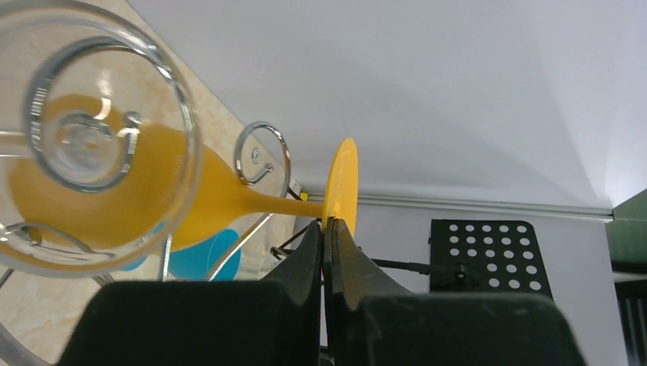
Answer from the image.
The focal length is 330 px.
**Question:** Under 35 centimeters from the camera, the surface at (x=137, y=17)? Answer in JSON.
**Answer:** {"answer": false}

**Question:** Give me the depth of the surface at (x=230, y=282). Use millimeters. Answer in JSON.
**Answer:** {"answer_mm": 34}

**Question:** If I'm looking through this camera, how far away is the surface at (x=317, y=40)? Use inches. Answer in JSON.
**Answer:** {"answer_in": 20}

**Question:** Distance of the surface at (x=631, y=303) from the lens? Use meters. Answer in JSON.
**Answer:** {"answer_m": 2.58}

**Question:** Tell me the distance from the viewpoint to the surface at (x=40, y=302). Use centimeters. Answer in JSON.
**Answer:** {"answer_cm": 38}

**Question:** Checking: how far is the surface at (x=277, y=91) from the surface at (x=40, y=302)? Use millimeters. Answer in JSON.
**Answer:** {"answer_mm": 469}

